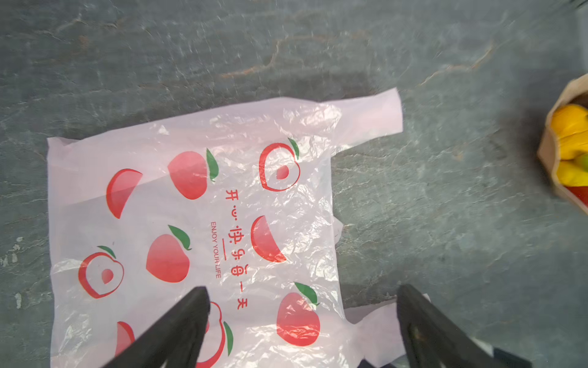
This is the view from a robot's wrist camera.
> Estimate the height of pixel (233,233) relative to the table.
2.1 cm.
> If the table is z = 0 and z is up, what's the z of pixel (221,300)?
2.2 cm.
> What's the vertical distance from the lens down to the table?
30.4 cm.
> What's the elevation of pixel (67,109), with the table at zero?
0.0 cm.
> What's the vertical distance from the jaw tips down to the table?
20.7 cm.
